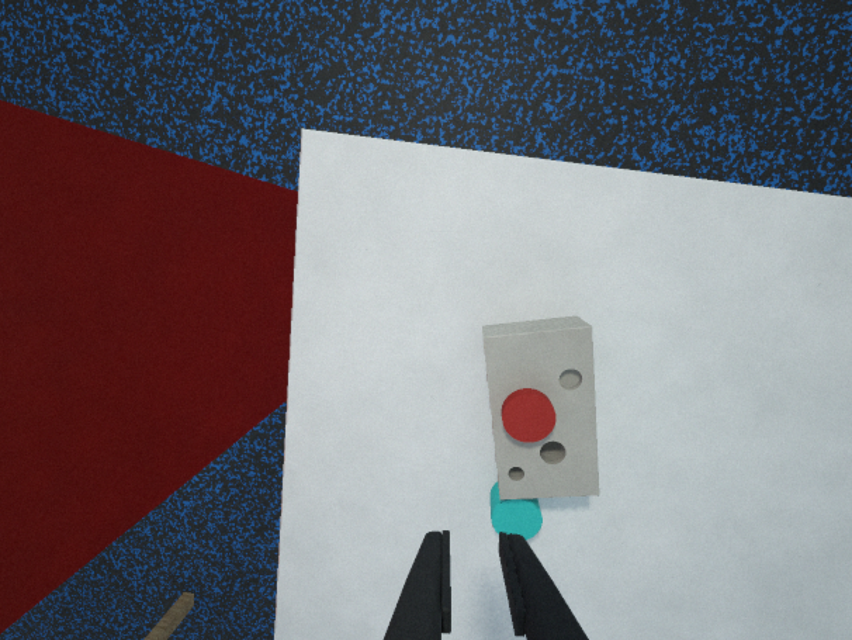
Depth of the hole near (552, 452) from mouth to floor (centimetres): 2cm
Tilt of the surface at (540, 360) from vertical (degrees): 90 degrees
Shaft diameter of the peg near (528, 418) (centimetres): 3cm
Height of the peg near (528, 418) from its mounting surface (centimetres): 1cm
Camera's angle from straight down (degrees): 13 degrees
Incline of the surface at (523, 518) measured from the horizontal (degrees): 0 degrees
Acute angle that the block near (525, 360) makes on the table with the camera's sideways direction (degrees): 82 degrees
